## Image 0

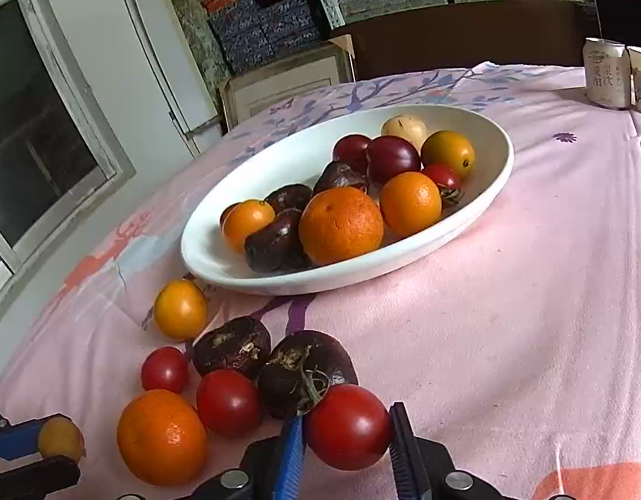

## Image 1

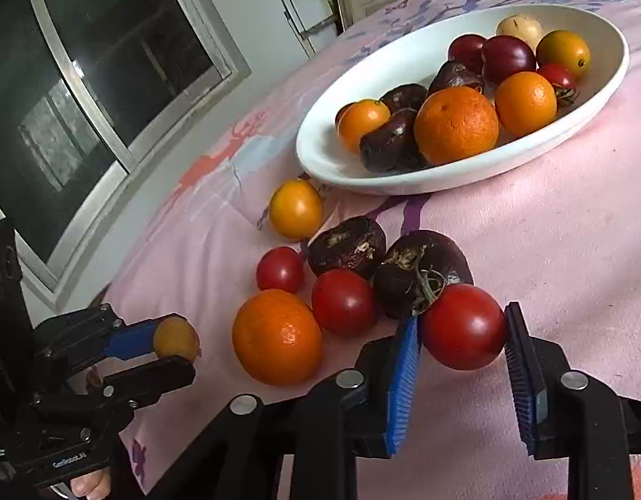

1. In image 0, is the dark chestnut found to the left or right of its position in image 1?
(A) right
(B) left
(B)
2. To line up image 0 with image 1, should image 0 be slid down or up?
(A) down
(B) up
(B)
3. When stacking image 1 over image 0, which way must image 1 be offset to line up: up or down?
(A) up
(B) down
(B)
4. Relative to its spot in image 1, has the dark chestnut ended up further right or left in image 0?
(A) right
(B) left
(B)
